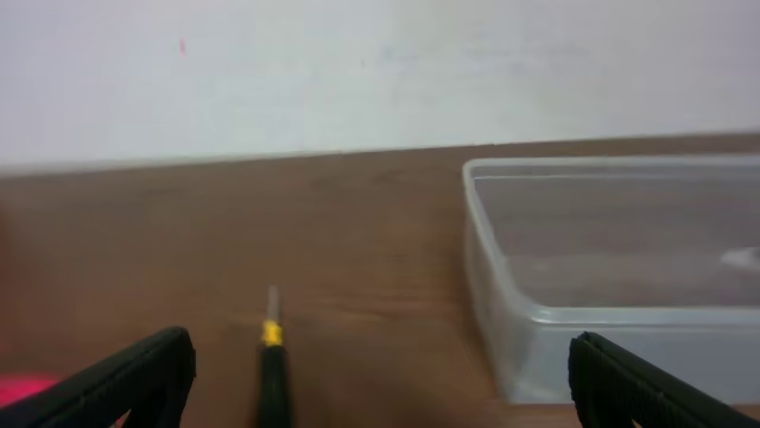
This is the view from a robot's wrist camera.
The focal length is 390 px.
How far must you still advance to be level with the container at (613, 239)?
The container at (613, 239) is 27.4 cm ahead.
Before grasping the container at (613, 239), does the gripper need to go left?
no
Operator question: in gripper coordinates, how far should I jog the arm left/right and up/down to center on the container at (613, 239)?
Go 23.8 cm to the right and 12.5 cm down.
